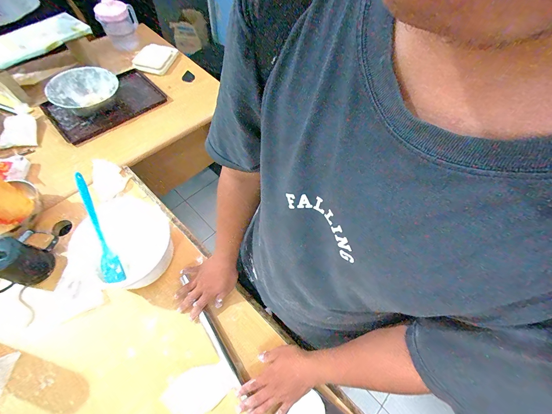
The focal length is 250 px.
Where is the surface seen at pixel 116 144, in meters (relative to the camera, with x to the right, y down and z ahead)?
(-0.584, -0.231, 0.920)

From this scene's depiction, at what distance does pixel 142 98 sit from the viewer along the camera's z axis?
1012mm

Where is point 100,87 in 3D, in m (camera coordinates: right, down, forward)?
(-0.644, -0.436, 0.920)

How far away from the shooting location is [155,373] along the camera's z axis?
0.560 meters

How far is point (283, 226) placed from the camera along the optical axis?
0.294 meters

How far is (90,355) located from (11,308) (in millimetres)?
224

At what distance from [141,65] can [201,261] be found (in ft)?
2.958

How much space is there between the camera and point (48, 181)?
2.612ft

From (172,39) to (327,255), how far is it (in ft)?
6.250

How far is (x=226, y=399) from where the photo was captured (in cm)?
54.6

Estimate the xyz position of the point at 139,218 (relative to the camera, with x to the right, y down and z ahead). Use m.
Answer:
(-0.400, 0.034, 0.735)

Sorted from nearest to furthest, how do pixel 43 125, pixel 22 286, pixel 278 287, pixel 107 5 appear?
pixel 278 287, pixel 22 286, pixel 43 125, pixel 107 5

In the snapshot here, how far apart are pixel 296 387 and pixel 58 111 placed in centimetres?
114.0

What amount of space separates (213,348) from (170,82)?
100.8cm

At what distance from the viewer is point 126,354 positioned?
57.3 cm

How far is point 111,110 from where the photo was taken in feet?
3.009

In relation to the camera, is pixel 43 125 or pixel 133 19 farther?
pixel 133 19

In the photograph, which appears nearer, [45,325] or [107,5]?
[45,325]

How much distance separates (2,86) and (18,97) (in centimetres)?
7.3

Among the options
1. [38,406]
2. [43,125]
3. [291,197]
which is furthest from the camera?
[43,125]

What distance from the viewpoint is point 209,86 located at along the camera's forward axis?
3.620ft

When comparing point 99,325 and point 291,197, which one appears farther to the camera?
point 99,325

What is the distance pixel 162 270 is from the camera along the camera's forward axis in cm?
65.7
